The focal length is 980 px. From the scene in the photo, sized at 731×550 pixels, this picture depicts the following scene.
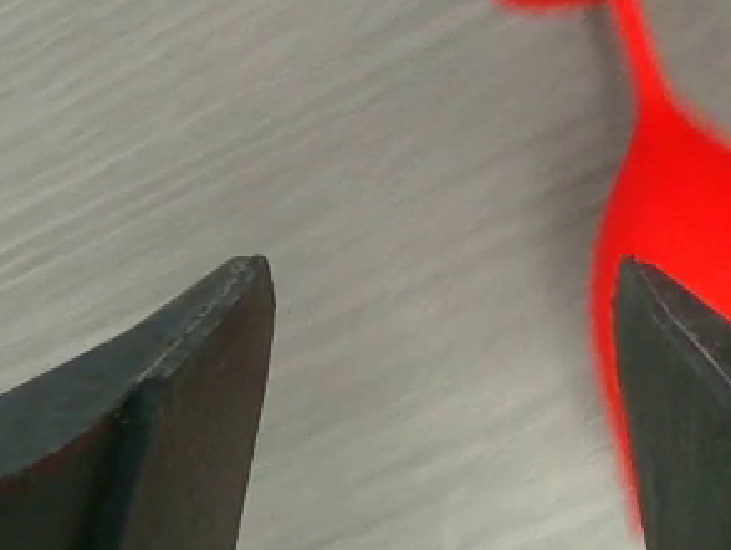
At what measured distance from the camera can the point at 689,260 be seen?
0.26 metres

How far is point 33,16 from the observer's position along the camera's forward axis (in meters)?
0.39

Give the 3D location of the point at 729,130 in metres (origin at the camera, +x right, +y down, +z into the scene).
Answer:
(0.123, -0.048, 0.317)

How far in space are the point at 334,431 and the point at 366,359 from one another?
0.03m

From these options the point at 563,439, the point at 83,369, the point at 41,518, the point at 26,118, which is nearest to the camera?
the point at 41,518

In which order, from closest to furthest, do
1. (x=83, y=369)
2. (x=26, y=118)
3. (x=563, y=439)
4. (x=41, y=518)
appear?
(x=41, y=518), (x=83, y=369), (x=563, y=439), (x=26, y=118)

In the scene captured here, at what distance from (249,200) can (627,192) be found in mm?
151

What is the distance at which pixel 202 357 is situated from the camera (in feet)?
0.37

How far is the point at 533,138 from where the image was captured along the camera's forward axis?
13.23 inches

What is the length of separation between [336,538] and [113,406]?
0.28 metres

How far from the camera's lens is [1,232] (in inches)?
15.69

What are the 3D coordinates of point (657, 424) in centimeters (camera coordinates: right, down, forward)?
(3.6, 1.8, 11.9)

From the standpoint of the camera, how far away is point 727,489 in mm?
90

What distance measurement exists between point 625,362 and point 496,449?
0.696 ft

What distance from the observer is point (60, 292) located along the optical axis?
1.287 feet

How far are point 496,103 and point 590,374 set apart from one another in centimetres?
10.0

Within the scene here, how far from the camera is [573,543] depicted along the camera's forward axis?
341 mm

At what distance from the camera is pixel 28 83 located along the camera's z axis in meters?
0.39

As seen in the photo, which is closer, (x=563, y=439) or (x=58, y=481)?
(x=58, y=481)

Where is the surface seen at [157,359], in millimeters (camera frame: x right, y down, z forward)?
(-21, 8, 105)

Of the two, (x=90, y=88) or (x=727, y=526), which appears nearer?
(x=727, y=526)

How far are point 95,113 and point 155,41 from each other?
0.04m
